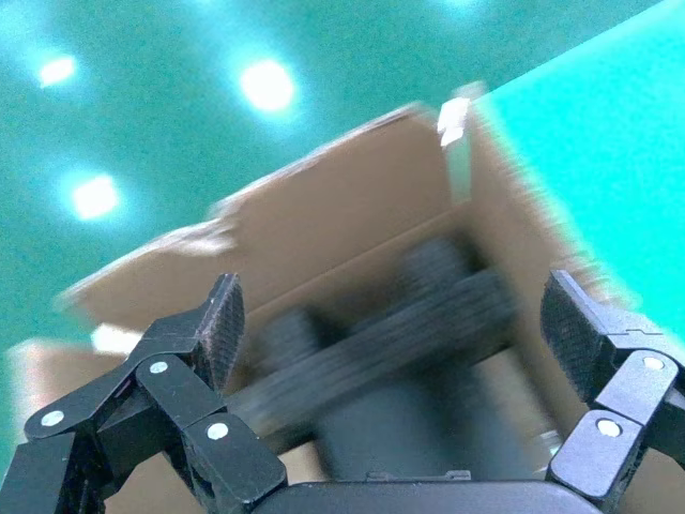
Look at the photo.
i need the depth for pixel column 683, row 131 Answer: ~0.386 m
Depth reading at pixel column 682, row 179? Answer: ~0.377 m
Compute the depth of pixel column 655, row 147 in camera coordinates. Answer: ~0.388 m
Pixel column 683, row 131 is how far from pixel column 599, row 36? Answer: ~0.117 m
Taking 0.2 m as the threshold, is pixel column 605, row 212 beyond it from the camera? Answer: yes
Pixel column 605, row 212 is how far from pixel column 682, row 179? Answer: ~0.069 m
how far away is pixel column 642, row 148 from pixel column 681, row 65 Answer: ~0.087 m
Give me the range from the camera to pixel column 599, row 36. Answer: ~0.425 m
